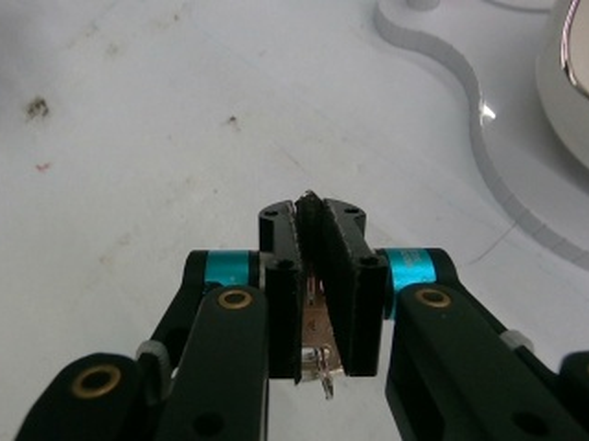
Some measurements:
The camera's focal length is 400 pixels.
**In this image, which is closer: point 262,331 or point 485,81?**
Point 262,331.

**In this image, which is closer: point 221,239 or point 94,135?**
Point 221,239.

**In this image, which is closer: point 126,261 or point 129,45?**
Point 126,261.

